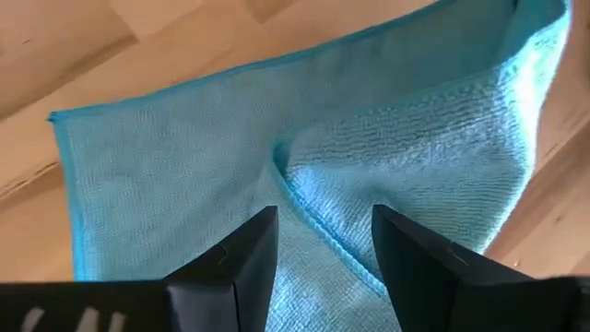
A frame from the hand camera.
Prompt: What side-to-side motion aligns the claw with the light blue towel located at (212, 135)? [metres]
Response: Left by 0.061 metres.

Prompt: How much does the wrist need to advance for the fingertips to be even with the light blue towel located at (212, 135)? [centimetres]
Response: About 7.6 centimetres.

